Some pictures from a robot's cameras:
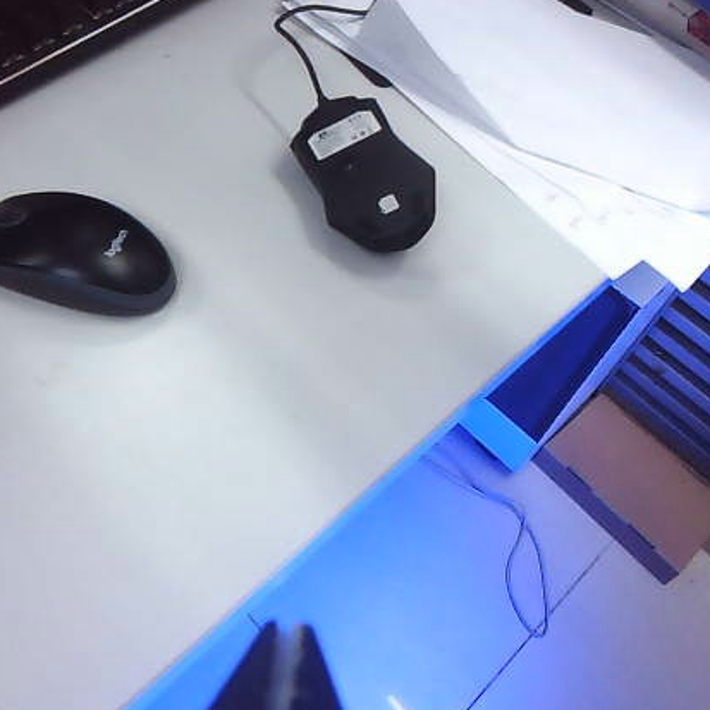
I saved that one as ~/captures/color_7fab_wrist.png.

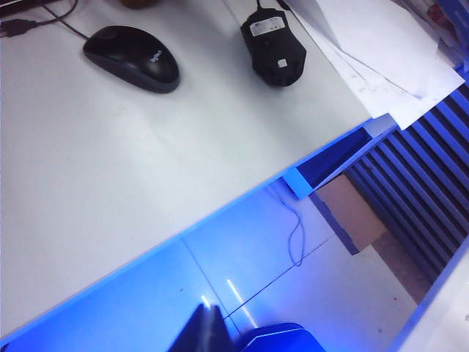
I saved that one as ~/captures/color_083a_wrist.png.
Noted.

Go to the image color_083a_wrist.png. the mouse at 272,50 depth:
16.8 inches
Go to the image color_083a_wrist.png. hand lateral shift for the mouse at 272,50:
1.8 inches to the right
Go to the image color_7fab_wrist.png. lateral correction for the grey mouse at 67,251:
5.7 inches to the left
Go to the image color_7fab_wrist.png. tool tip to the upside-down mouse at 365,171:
15.5 inches
